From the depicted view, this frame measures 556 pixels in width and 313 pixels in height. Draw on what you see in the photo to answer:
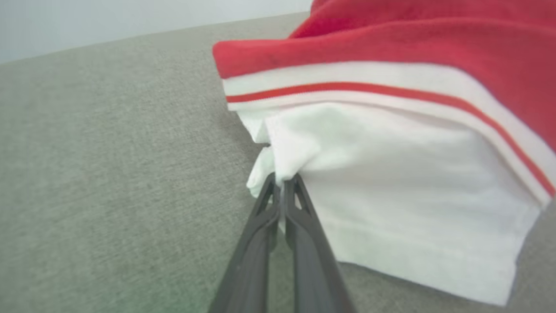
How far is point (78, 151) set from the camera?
127 mm

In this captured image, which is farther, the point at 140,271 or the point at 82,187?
the point at 82,187

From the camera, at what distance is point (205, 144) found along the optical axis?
14.1 centimetres

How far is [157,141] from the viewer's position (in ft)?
0.454

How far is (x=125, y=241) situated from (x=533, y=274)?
21.2 centimetres

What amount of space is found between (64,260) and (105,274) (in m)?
0.019

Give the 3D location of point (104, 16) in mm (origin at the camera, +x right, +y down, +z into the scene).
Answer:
(-254, -205, 348)

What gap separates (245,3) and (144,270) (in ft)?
1.557

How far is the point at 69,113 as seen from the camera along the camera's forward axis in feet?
0.481

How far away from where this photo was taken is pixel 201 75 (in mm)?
192

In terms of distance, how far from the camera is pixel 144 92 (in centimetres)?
16.9

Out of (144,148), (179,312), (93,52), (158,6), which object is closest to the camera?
(179,312)

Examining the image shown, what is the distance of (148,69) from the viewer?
191 mm

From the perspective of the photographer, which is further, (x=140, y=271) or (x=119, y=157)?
(x=119, y=157)

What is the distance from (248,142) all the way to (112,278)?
95 mm

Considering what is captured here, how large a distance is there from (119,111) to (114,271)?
104mm

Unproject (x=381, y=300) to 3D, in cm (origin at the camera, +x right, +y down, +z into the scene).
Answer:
(4.7, 6.4, 10.0)

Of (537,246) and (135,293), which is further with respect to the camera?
(537,246)

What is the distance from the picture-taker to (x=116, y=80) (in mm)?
176

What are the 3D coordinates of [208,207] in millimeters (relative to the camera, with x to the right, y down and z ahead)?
(-34, 25, 115)

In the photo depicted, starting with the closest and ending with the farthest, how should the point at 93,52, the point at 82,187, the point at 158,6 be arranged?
1. the point at 82,187
2. the point at 93,52
3. the point at 158,6

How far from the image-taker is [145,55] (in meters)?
0.210

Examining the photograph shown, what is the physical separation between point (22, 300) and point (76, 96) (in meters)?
0.130
